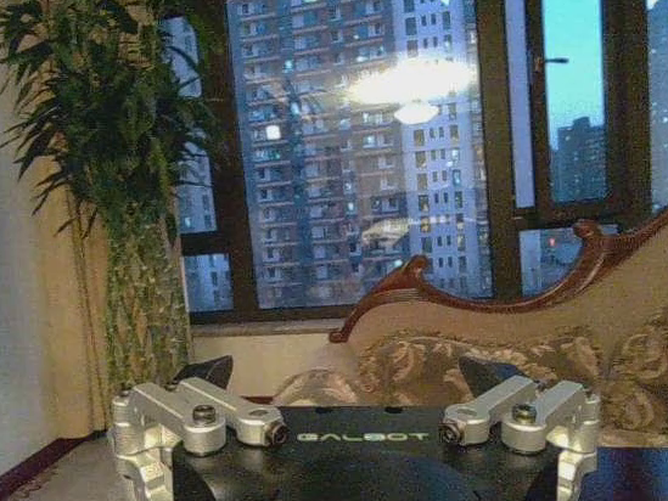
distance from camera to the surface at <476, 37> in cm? 226 centimeters
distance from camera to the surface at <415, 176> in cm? 239 centimeters
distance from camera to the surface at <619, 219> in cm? 221 centimeters
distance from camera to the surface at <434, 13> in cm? 227 centimeters
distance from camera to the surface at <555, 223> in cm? 226 centimeters
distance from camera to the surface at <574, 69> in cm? 216 centimeters
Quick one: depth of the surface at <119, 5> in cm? 161 centimeters
